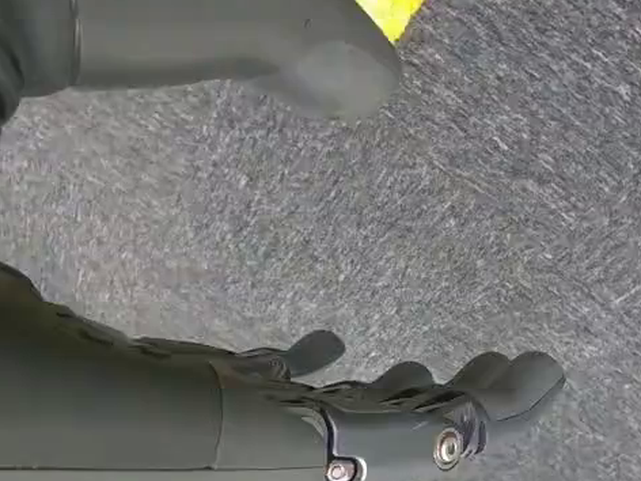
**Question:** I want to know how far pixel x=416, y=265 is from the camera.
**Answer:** 85.1 cm, roughly.

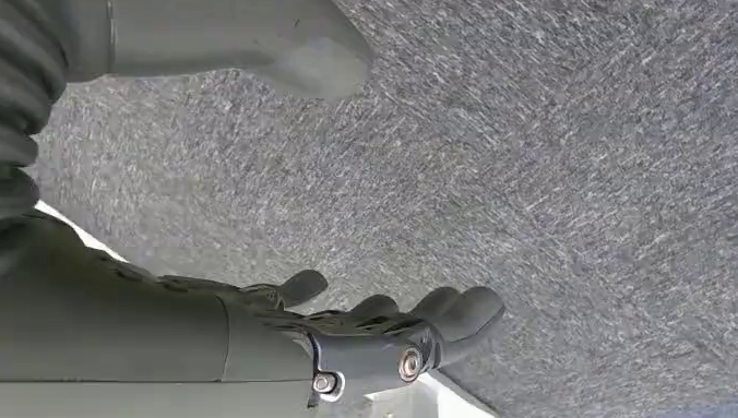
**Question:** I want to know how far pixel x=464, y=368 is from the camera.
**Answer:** 112.0 cm, roughly.

